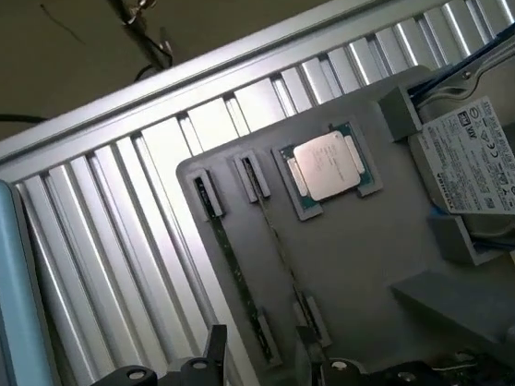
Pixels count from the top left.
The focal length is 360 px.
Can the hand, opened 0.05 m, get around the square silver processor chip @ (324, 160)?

Yes.

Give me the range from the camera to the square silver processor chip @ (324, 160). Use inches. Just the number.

10.2

